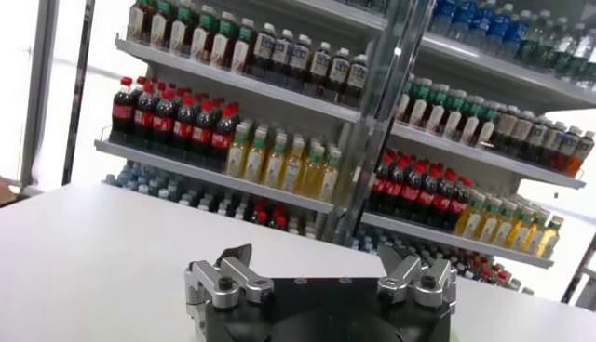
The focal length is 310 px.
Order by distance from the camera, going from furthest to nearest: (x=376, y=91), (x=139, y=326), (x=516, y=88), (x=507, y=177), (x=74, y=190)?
(x=507, y=177) → (x=516, y=88) → (x=376, y=91) → (x=74, y=190) → (x=139, y=326)

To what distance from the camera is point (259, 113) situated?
1412 mm

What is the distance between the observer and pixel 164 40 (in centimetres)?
106.3

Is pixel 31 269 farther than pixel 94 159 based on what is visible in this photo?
No

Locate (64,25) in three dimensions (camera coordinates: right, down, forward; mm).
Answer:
(-1213, -782, 1581)

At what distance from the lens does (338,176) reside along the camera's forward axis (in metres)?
1.182

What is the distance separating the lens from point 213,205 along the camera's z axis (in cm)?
124.8

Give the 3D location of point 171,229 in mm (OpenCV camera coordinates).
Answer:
(-211, 89, 510)

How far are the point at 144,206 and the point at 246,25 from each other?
78.4 centimetres

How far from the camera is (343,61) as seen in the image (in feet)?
3.647

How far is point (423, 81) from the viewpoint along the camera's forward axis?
1.167 metres

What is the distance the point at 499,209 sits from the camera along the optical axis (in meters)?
1.270

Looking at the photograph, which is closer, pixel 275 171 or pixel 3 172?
pixel 275 171

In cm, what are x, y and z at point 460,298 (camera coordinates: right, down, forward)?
(30.7, 23.2, 57.6)

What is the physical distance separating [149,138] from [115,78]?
0.776 metres

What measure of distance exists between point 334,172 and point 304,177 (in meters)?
0.118

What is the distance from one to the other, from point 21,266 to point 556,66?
1.674m

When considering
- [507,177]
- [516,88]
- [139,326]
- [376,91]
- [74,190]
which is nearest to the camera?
[139,326]

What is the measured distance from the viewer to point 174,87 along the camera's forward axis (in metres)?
1.244

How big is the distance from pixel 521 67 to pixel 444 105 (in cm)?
34.3

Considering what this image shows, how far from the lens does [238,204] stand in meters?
1.283

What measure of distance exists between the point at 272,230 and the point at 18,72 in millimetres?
1866

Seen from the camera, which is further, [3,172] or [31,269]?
[3,172]
